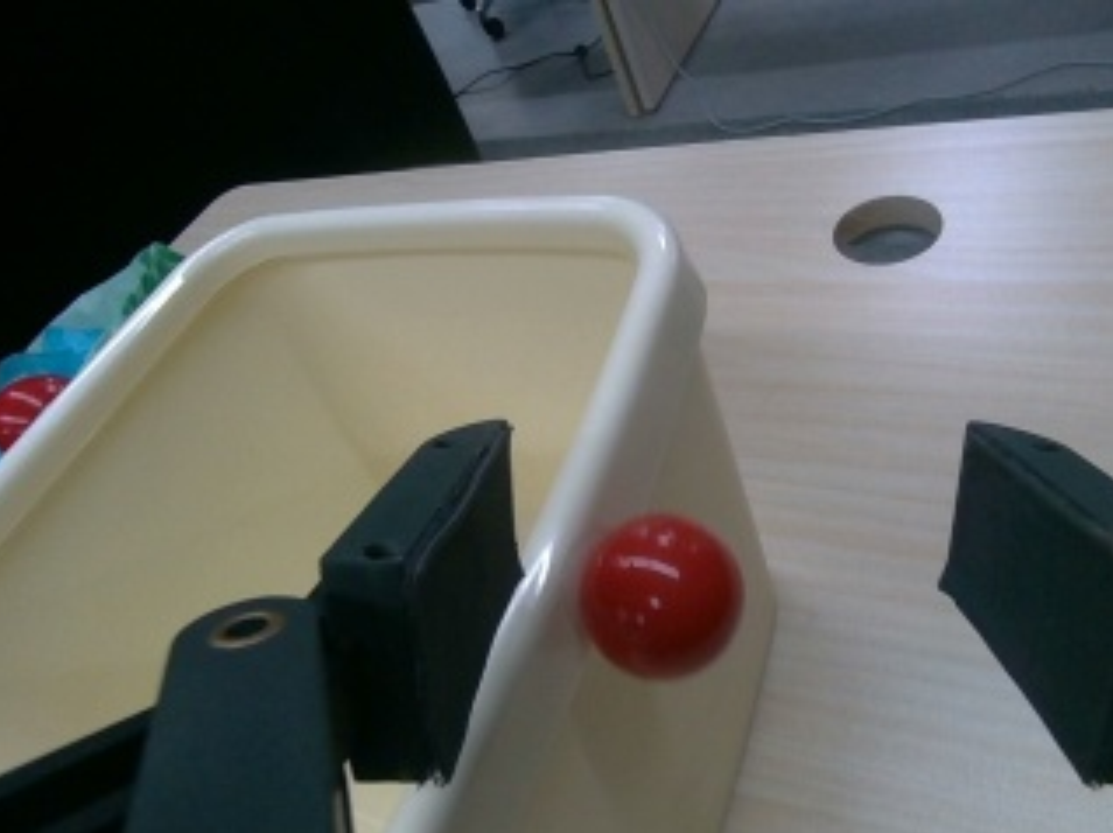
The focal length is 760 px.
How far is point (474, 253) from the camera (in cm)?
19.1
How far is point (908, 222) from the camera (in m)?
0.374
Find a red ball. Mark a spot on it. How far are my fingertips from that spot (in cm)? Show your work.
Where the fingertips would meet: at (723, 478), depth ≈ 11.2 cm
Red ball: at (663, 575), depth ≈ 11.1 cm
Ahead = object depth − fingertip depth = 11.1 − 11.2 = -0.1 cm
Right of the fingertips ≈ -0.9 cm
Down from the fingertips ≈ 1.4 cm
Distance = √(ahead² + right² + down²) = √((-0.1)² + (-0.9)² + 1.4²) = 1.7 cm
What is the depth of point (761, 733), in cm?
23.4
